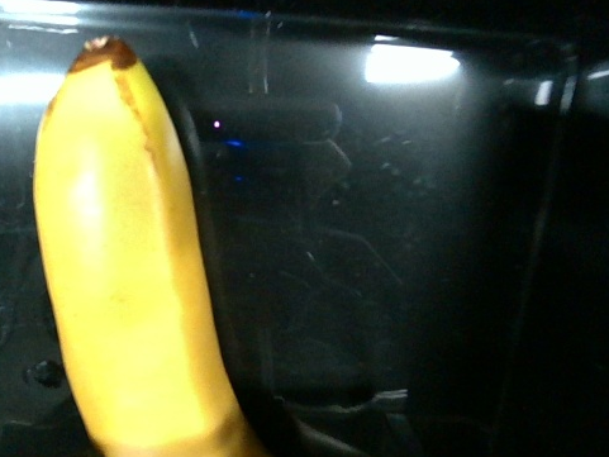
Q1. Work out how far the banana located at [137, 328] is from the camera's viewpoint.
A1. Depth: 10.9 cm.

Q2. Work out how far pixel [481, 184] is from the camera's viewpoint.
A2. Depth: 15.0 cm.

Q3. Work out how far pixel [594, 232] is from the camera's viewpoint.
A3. Depth: 13.9 cm.

